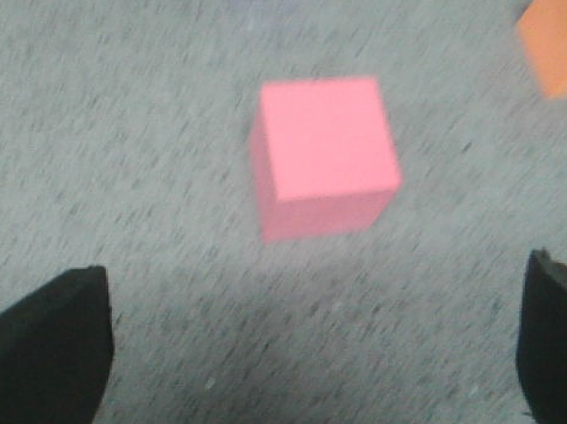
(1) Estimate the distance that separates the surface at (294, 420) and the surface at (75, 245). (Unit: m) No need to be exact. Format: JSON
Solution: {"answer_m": 0.13}
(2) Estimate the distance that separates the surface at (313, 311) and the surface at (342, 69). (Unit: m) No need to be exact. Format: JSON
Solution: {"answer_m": 0.15}
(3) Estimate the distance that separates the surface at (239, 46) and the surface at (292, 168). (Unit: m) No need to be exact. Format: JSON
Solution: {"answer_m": 0.12}
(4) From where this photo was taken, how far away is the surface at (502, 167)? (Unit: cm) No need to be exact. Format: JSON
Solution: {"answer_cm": 36}
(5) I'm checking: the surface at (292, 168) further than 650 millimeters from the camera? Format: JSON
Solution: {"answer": false}
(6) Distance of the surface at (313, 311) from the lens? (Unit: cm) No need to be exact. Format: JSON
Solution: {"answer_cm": 31}
